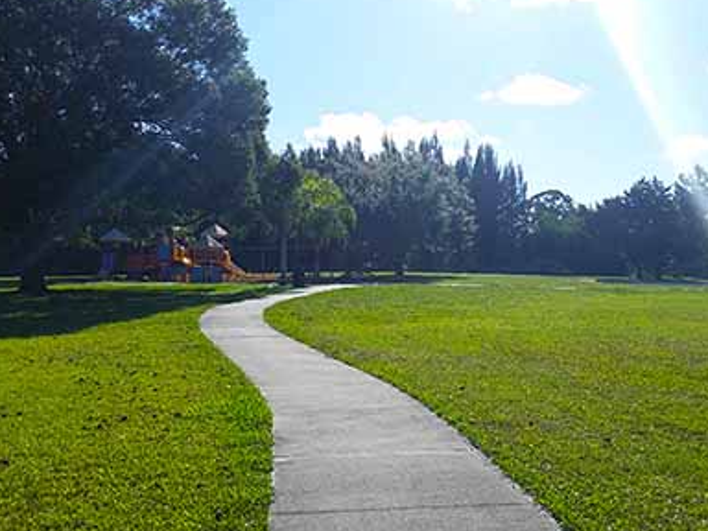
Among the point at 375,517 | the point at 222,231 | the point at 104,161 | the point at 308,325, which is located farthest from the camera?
the point at 222,231

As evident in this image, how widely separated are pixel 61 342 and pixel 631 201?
5407 centimetres

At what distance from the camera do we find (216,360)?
11.1 meters

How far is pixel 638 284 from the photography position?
4376cm

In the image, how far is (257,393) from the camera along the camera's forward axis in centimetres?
845

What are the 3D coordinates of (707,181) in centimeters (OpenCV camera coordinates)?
(2963, -703, 6543)

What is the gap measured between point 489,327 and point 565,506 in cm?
1179

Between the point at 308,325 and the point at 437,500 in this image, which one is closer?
the point at 437,500

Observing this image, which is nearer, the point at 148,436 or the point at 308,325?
the point at 148,436

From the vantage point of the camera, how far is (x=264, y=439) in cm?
629

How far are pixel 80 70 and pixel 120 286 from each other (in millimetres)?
10578

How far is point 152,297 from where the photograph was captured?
1015 inches

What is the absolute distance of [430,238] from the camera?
52077 millimetres

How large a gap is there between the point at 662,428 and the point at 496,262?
66379 mm

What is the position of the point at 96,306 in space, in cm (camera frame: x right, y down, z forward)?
(-723, 117, 2189)

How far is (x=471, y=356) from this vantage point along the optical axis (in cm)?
1151

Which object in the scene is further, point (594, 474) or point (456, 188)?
point (456, 188)

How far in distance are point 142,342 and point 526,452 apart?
917 cm

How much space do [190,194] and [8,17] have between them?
7.80 meters

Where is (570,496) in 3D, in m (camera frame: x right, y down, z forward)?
(1.34, 1.44, 4.80)

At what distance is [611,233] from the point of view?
62.5 meters

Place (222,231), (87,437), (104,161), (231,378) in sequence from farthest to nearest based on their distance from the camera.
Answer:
(222,231)
(104,161)
(231,378)
(87,437)

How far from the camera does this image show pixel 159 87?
2579 cm
